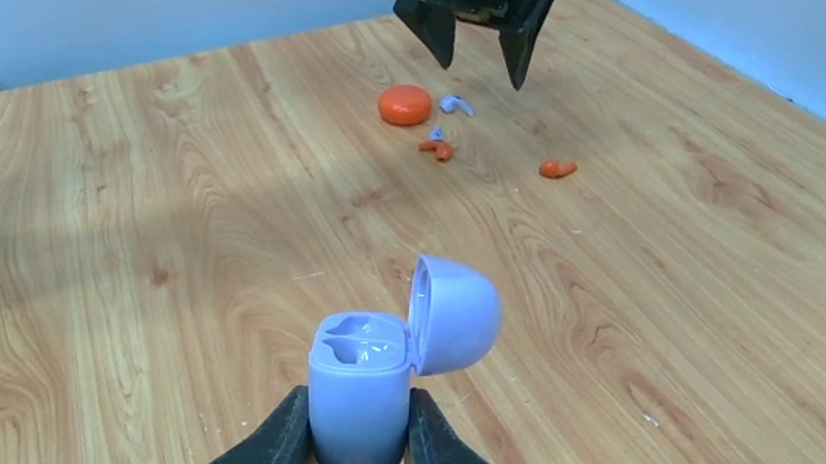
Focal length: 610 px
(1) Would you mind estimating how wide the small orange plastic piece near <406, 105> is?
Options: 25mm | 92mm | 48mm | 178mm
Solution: 48mm
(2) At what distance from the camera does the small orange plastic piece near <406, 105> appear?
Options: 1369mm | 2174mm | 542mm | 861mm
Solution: 542mm
